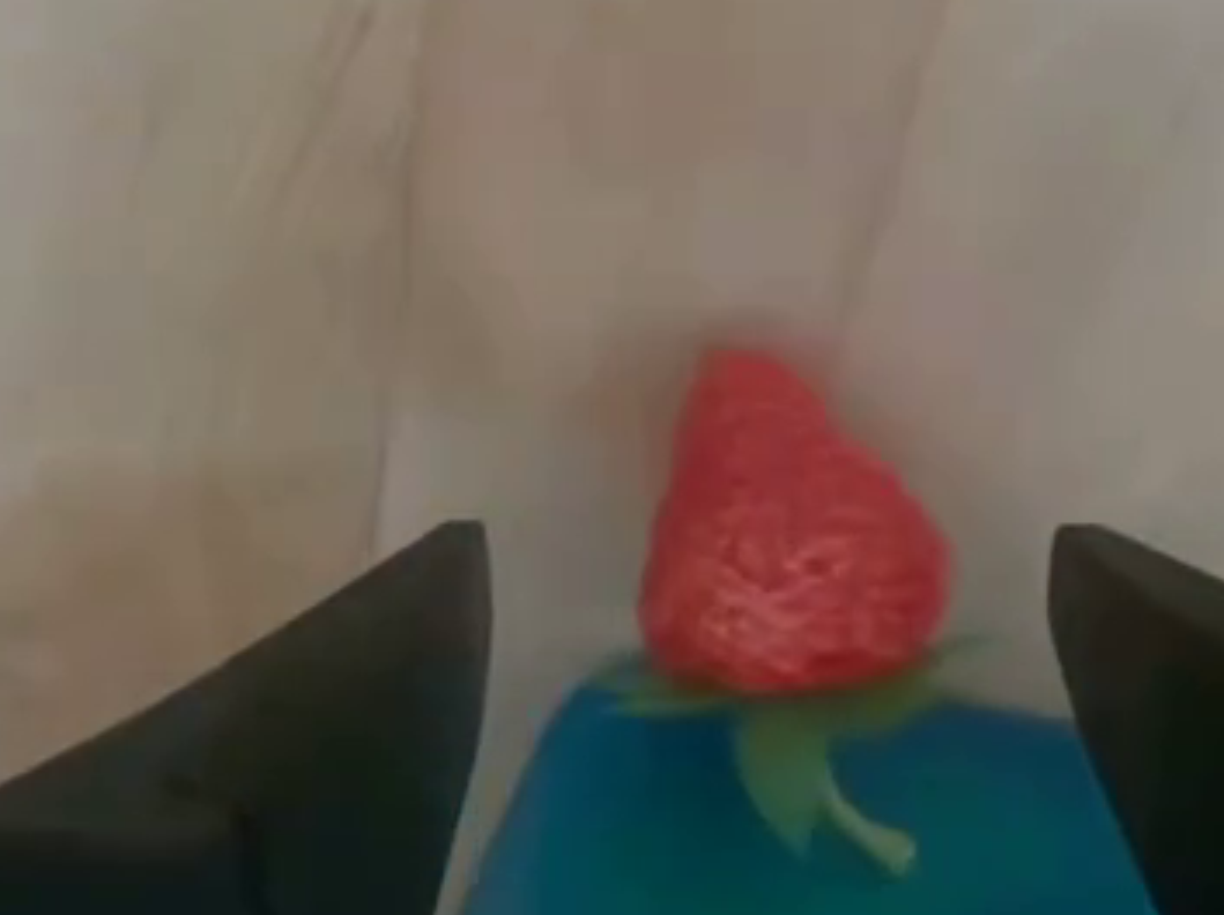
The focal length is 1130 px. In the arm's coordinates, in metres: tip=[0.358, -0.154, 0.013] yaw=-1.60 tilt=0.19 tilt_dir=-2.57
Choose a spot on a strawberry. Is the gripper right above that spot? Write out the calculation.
Strawberry: at (788, 556)
Where the gripper would land: (736, 532)
Error right in the image ≈ 0.005 m
Error up in the image ≈ -0.003 m
Image right, in the arm's axes = (cos(yaw), sin(yaw)) = (cos(-1.60), sin(-1.60)) = (-0.029, -1.000)
Image up, in the arm's axes = (-sin(yaw), cos(yaw)) = (1.000, -0.029)
Move = error right × image right + error up × image up = 0.005 × (-0.029, -1.000) + (-0.003) × (1.000, -0.029) = (-0.003, -0.005) m
Goal = tip + move = (0.358, -0.154) + (-0.003, -0.005) = (0.355, -0.159) m
Length of the move = √((-0.003)² + (-0.005)²) = 0.006 m
Lined up (within 0.02 m)? 0.006 < 0.02, so yes
